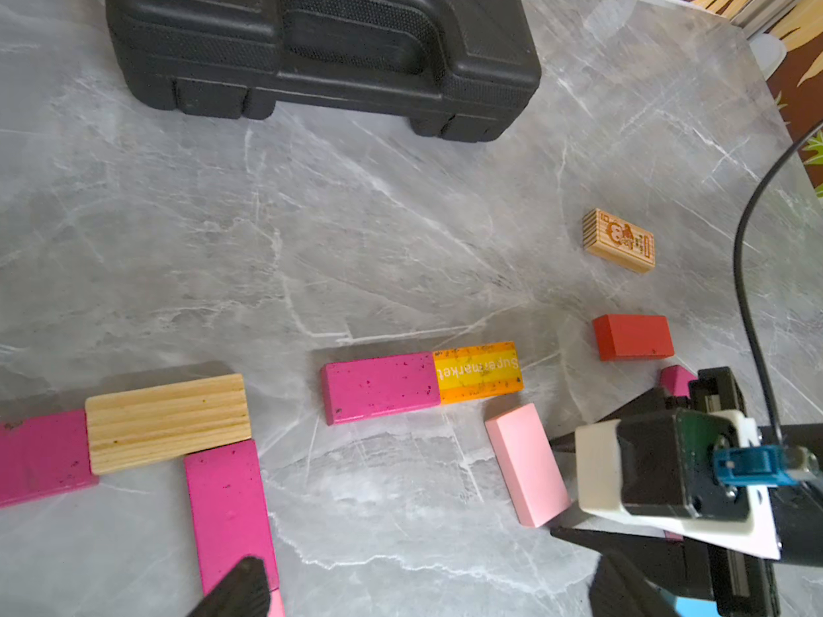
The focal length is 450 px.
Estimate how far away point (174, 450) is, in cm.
18.7
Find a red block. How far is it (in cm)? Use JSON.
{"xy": [628, 336], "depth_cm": 31.7}
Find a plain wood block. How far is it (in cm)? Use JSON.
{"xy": [165, 422], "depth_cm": 18.8}
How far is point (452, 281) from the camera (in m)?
0.286
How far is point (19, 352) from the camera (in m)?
0.186
